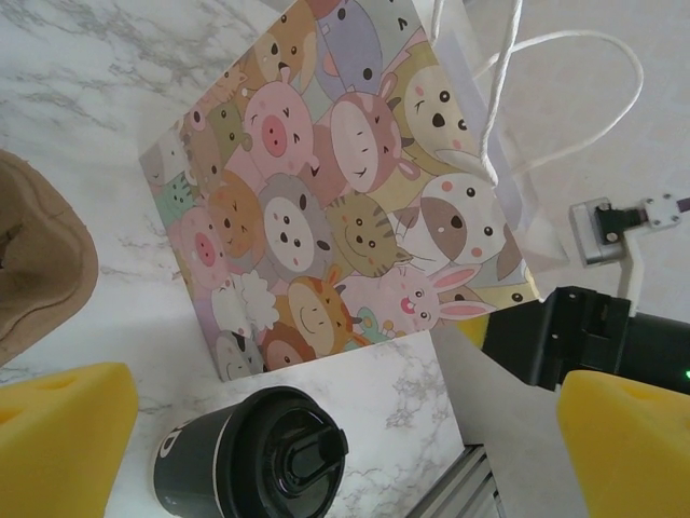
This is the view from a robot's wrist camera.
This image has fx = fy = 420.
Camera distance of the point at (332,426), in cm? 26.7
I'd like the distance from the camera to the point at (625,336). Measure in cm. 22.4
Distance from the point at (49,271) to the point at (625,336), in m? 0.317
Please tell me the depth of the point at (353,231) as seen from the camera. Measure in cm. 24.9
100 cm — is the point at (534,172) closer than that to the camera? yes
